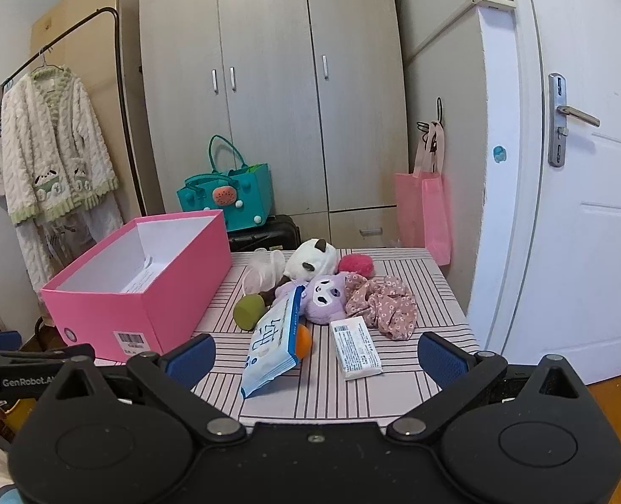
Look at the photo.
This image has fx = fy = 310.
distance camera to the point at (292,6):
95.0 centimeters
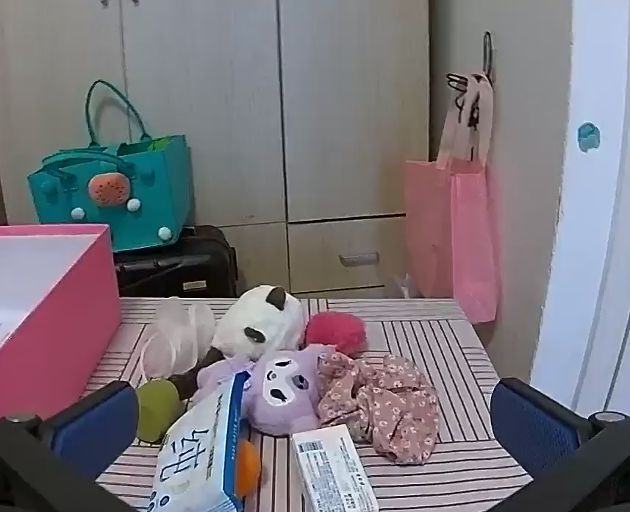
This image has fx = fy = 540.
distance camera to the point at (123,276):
107.2 centimeters
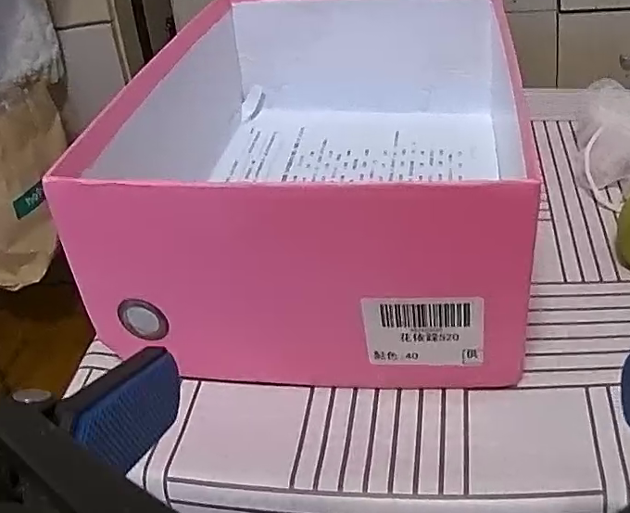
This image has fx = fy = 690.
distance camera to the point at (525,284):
26.4 centimeters
